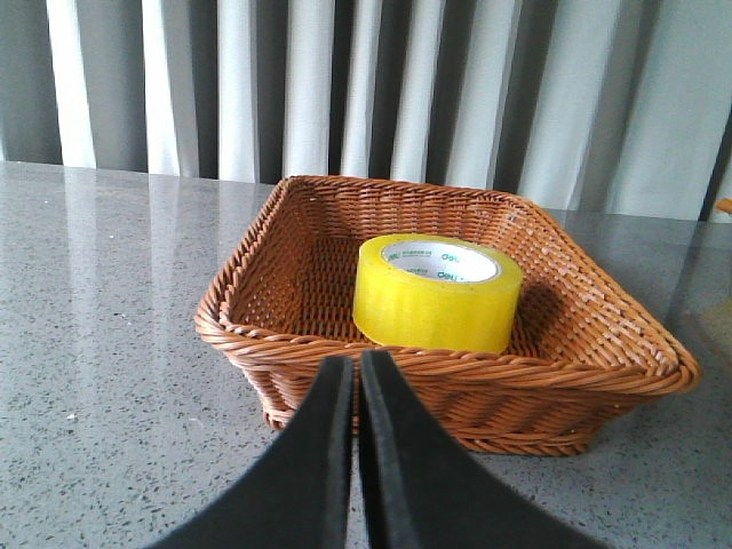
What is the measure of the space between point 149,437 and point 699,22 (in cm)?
76.6

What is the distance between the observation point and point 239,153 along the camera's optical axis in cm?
76.2

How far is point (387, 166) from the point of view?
78.5cm

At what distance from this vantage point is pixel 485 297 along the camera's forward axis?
330 mm

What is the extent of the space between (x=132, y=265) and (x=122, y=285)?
0.040 m

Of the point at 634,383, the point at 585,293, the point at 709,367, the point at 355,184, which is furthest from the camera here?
the point at 355,184

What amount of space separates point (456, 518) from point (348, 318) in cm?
34.0

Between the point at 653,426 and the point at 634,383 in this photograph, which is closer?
the point at 634,383

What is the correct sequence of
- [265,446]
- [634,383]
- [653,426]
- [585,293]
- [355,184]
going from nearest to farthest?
[634,383]
[265,446]
[653,426]
[585,293]
[355,184]

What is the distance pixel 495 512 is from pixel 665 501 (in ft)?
0.865

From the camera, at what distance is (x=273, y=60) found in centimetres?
75.3

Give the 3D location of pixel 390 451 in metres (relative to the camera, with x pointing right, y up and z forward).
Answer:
(0.003, -0.027, 0.076)

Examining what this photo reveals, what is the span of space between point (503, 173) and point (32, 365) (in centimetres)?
63.7

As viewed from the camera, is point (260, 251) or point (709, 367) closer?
point (260, 251)

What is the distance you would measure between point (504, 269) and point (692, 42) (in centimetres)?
53.8

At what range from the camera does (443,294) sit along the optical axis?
1.068 feet

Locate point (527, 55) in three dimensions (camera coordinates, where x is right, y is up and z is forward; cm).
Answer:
(21.1, 25.3, 73.8)

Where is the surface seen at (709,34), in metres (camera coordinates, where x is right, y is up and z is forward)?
(0.425, 0.265, 0.699)

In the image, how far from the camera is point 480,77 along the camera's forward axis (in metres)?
0.717

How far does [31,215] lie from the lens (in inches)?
22.44

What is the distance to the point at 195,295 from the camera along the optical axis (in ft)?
1.410

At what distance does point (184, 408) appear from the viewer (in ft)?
0.990

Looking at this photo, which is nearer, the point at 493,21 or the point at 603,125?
the point at 493,21
